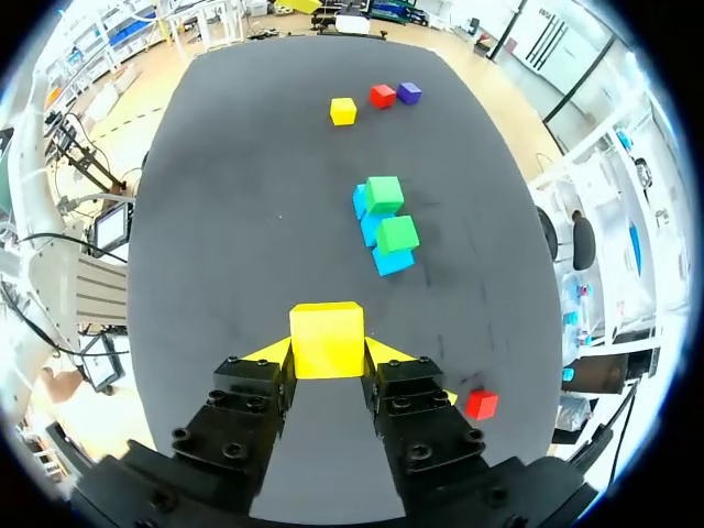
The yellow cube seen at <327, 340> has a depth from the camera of 4.1 in.
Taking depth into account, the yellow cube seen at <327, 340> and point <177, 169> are 12.3 in apart.
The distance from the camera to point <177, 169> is 10.1 in.
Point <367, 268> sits 9.8 in from the camera.
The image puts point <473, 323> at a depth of 9.7 in.
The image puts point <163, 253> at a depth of 8.9 in.
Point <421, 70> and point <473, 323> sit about 20.8 in from each other.
